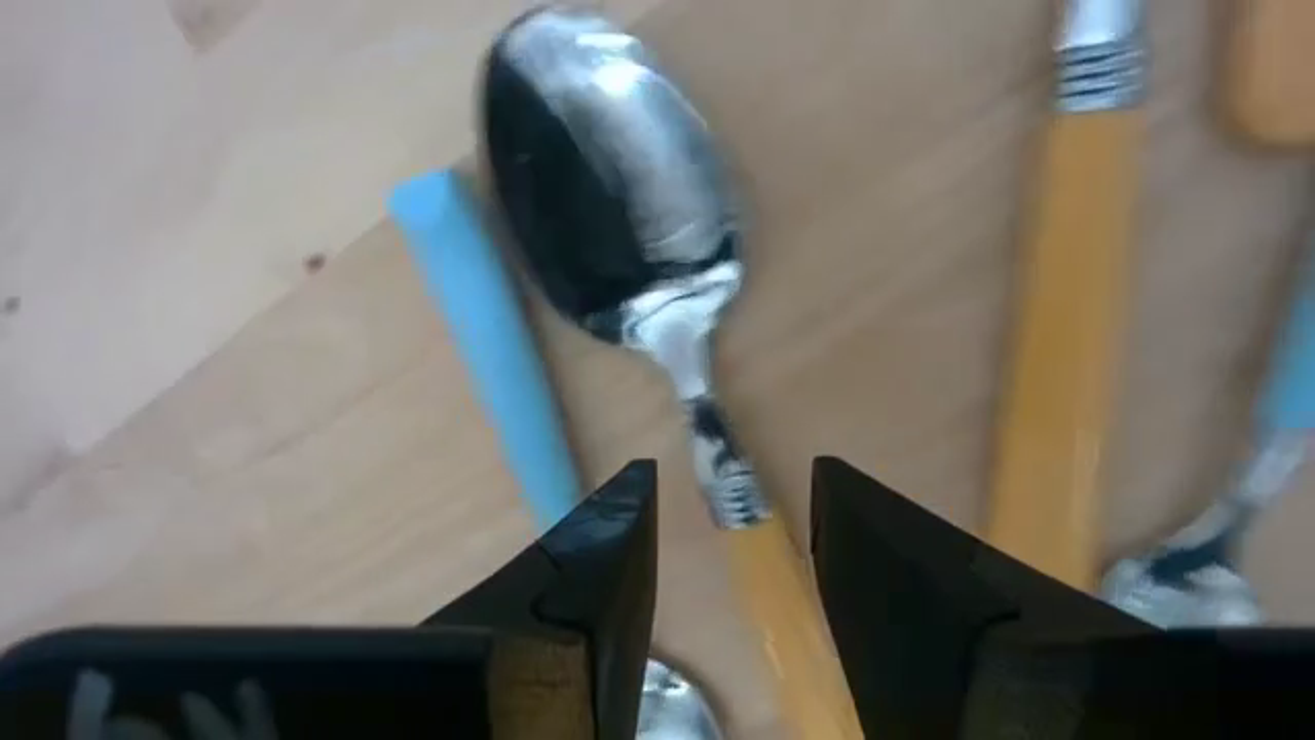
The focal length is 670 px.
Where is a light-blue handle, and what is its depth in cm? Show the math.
Location: (483, 338)
Endpoints: (463, 361), (530, 329)
Apparent size = √((530 − 463)² + (361 − 329)²) = 74 px
True size ≈ 1.6 cm
Distance = focal length × true size / apparent size = 670 × 1.6 / 74 = 14.5 cm
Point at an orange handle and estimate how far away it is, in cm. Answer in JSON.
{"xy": [707, 445], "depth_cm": 13.3}
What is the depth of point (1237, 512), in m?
0.12
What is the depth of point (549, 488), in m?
0.14
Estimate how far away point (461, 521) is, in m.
0.15
